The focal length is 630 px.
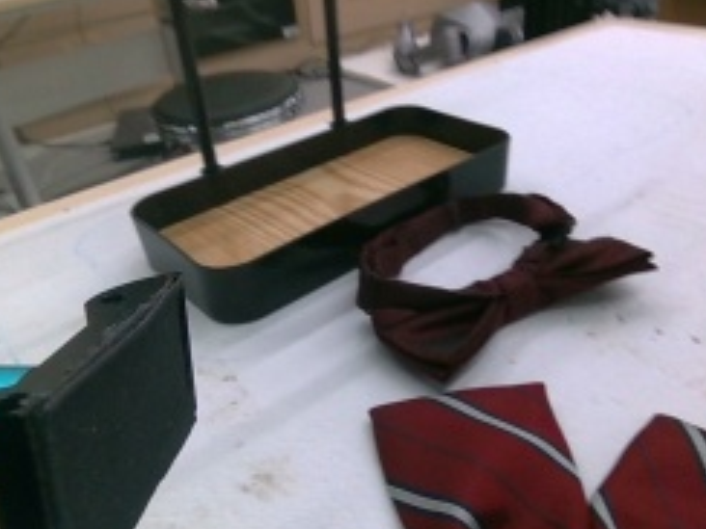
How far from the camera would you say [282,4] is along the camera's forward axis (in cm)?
299.7

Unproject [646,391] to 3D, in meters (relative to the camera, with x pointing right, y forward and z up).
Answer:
(0.108, 0.223, -0.047)

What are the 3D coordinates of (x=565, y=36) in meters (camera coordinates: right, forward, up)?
(0.227, 0.658, 0.243)

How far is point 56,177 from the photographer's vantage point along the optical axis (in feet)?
7.070

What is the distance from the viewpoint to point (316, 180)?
37.9 cm

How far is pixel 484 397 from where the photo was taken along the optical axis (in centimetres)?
21.6

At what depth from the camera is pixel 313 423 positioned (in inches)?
8.97

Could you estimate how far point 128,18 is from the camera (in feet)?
7.898

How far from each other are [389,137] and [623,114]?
18.0 cm

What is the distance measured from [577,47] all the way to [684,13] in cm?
181.4

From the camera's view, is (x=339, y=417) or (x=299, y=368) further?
(x=299, y=368)

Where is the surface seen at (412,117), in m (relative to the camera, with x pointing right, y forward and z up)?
(0.040, 0.418, 0.098)

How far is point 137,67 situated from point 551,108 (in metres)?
1.668

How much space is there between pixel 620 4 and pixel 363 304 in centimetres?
360.0

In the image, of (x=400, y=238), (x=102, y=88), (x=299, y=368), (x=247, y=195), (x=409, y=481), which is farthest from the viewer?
(x=102, y=88)

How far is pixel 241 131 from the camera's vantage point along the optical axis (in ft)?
4.098

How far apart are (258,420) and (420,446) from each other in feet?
0.210

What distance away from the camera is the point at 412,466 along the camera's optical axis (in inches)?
7.74

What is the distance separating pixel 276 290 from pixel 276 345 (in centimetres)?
2.7

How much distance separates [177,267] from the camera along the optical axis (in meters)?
0.289

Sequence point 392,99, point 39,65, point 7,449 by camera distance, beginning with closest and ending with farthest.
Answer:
point 7,449, point 392,99, point 39,65

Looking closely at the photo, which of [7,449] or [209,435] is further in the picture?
[209,435]

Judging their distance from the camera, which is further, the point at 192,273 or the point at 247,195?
the point at 247,195
